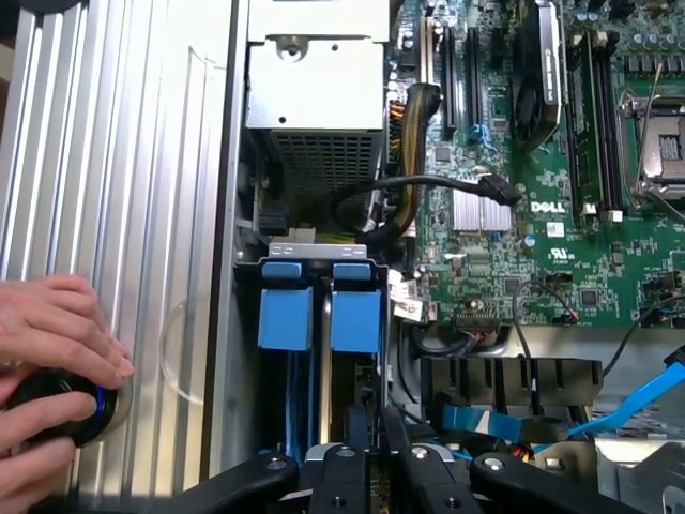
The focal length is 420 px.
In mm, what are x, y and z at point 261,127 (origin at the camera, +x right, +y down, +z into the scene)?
(-36, -61, 191)

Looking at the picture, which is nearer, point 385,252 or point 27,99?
point 385,252

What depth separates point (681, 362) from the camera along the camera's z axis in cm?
21.4

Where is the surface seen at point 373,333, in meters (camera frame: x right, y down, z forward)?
(0.014, 0.031, 0.185)

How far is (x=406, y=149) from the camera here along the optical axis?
0.848 feet

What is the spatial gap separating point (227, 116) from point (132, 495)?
0.305 meters

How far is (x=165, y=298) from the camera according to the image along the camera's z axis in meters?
0.352

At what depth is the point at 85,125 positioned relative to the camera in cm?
37.9

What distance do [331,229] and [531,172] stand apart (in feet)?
0.556

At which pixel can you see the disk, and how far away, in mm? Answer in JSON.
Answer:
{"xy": [355, 321], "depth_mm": 186}

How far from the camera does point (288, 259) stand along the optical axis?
0.623ft

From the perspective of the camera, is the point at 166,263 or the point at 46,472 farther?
the point at 166,263

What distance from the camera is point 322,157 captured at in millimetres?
223

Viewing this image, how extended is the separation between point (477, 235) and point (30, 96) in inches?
16.47

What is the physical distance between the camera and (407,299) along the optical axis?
265mm

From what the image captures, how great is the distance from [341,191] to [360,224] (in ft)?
0.236

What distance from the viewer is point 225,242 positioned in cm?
17.9

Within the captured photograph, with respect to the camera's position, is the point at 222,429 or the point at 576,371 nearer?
the point at 222,429
